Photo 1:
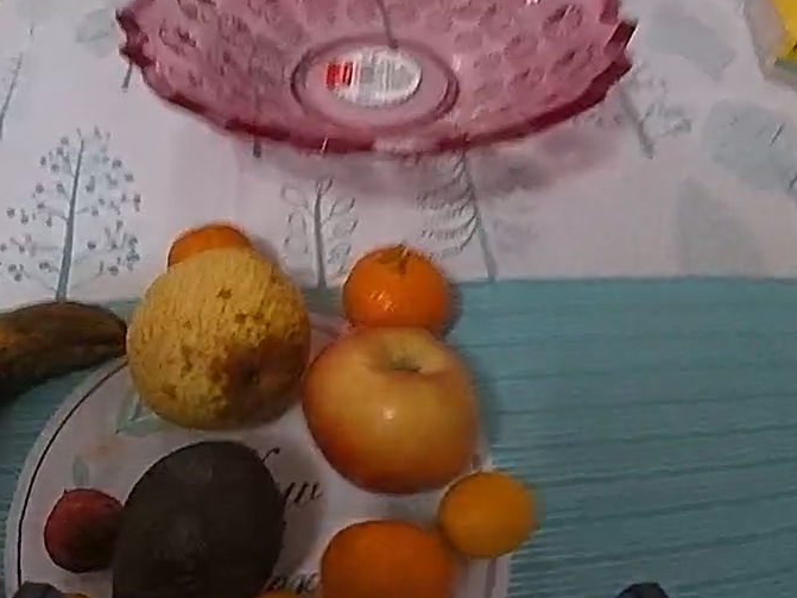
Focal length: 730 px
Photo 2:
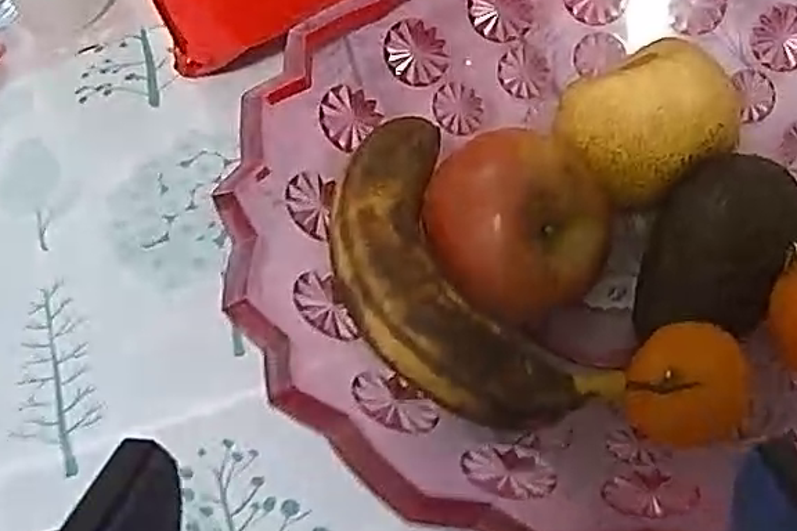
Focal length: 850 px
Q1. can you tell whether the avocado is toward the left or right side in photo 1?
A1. Left

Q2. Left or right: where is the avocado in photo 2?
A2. Right

